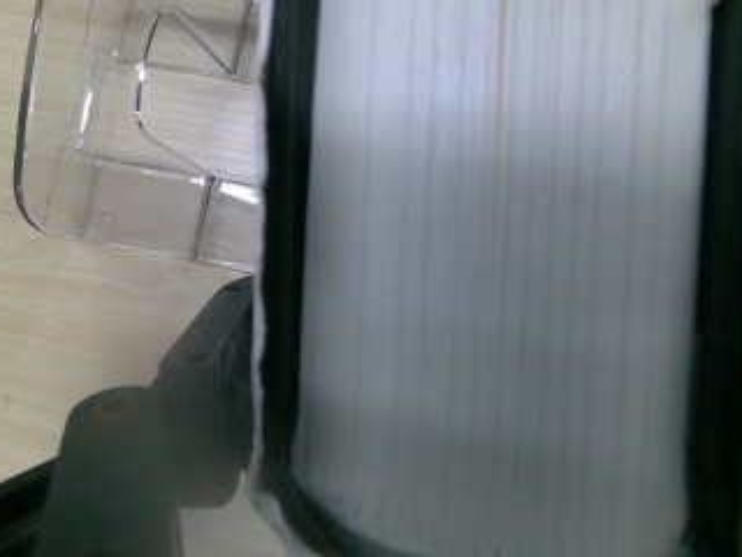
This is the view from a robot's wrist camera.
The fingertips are 14.5 cm off the tabletop.
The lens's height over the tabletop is 25.8 cm.
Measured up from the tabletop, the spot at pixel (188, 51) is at 0.0 cm.
